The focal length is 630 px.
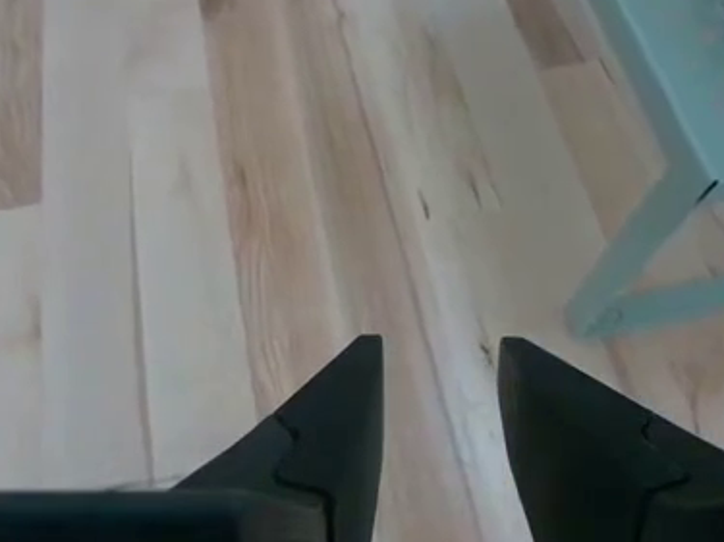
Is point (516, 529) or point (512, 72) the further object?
point (512, 72)

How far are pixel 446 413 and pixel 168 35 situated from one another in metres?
0.253

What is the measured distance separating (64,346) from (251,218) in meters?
0.098

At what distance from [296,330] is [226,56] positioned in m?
0.164

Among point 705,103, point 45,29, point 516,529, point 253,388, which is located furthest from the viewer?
point 45,29

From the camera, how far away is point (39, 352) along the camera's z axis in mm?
275

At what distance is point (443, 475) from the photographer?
252mm

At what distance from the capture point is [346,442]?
69 mm

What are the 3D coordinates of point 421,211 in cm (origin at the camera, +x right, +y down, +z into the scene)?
(2.9, -2.9, 30.2)

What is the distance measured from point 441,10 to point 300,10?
81 millimetres

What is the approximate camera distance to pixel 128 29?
35.1 centimetres

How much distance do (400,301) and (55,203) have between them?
0.565 feet

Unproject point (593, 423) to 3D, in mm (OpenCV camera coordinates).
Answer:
(27, 18, 73)

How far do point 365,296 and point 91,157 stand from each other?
0.156 meters

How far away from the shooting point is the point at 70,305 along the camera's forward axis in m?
0.283

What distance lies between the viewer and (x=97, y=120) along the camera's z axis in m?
0.325

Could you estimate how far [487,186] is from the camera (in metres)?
0.308

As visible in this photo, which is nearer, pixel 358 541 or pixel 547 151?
pixel 358 541

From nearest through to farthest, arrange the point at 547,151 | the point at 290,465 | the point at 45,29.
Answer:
the point at 290,465 → the point at 547,151 → the point at 45,29

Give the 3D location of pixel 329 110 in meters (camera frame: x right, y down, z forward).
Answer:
(-0.017, -0.083, 0.327)

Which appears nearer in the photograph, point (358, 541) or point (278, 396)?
point (358, 541)

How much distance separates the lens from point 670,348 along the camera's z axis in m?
0.273

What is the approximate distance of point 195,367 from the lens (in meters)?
0.271
